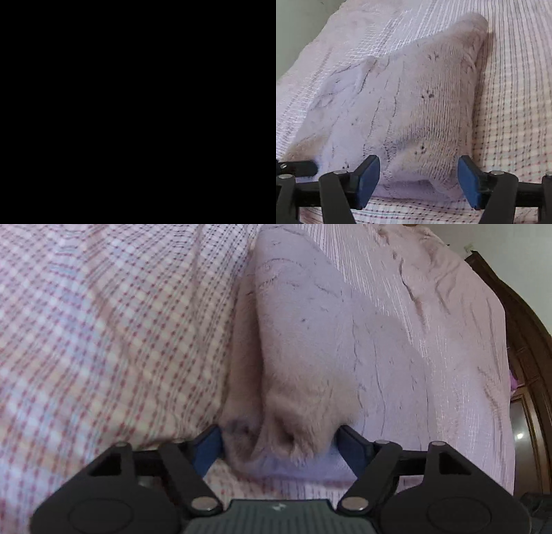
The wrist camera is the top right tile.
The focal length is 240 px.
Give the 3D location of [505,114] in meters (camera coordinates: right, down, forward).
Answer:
(0.087, 0.003, 0.225)

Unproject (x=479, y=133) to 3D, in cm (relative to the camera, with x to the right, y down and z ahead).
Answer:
(6.3, 2.0, 23.0)

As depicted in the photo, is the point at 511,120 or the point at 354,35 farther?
the point at 354,35

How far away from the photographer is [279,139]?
0.505 meters

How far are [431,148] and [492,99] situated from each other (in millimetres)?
108

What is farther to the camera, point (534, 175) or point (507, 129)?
point (507, 129)

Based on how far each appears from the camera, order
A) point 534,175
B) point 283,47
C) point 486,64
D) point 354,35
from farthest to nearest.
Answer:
point 283,47
point 354,35
point 486,64
point 534,175

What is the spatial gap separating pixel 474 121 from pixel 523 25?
0.159m

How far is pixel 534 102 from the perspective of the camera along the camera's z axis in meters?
0.214

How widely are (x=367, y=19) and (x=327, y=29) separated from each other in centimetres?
37.3

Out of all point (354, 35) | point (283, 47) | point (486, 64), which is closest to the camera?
point (486, 64)

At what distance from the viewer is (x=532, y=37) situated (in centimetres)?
26.9

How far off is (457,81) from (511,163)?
0.085 m

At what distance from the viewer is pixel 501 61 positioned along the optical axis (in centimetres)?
27.3

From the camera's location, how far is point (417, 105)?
0.653 ft

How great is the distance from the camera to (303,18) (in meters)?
2.152

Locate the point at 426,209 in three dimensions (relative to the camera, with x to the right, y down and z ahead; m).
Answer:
(0.010, 0.082, 0.198)

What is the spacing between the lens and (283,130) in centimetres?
52.3

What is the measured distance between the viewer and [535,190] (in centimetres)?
8.5

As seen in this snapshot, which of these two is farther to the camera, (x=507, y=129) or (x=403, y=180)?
(x=507, y=129)

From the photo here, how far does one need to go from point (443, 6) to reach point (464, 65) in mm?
297

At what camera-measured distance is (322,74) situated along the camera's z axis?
61.2cm

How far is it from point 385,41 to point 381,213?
38.7 centimetres
